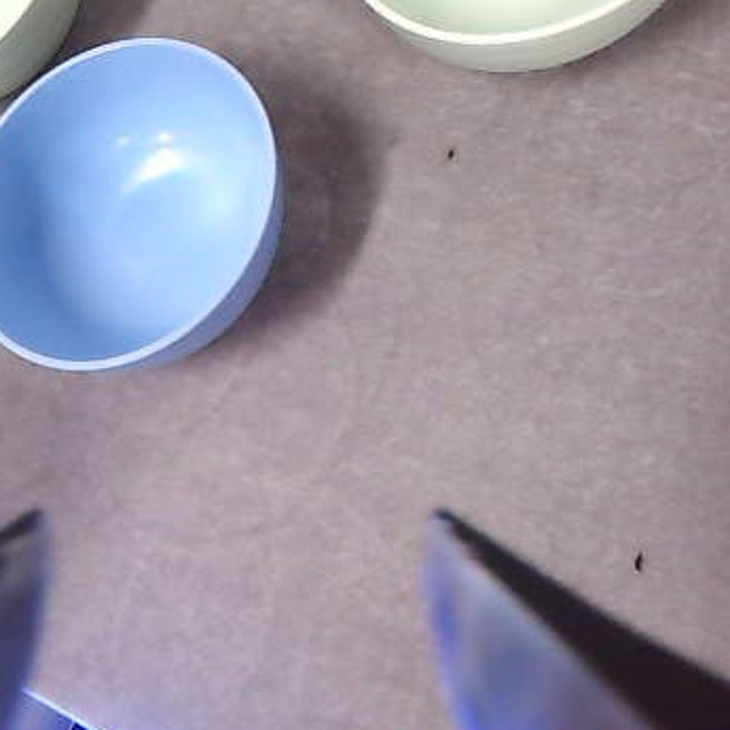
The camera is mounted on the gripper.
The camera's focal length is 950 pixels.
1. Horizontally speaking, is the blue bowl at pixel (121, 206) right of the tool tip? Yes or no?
No
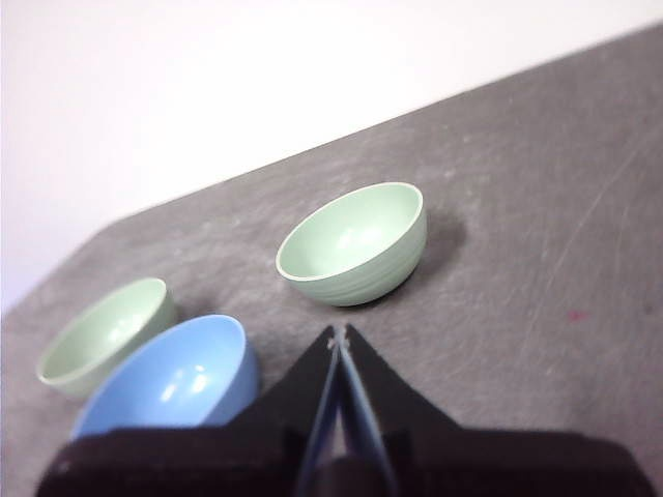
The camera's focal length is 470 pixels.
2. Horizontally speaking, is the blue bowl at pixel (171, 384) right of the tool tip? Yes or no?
No
